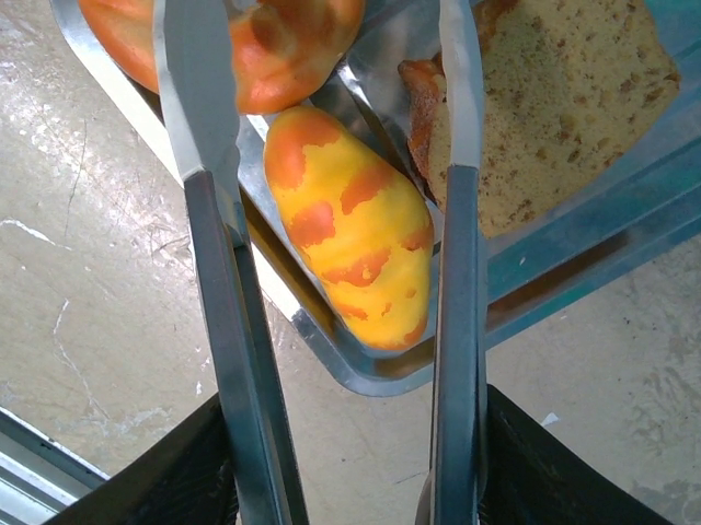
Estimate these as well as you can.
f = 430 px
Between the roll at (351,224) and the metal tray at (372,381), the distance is 108 mm.
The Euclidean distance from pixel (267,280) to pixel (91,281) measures 90 mm.
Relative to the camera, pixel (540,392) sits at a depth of 267 mm.
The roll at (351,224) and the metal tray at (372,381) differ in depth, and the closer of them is the roll.
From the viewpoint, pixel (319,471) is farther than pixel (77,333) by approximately 52 mm.
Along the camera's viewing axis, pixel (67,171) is 194 mm out.
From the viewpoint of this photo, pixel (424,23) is 183 mm away.
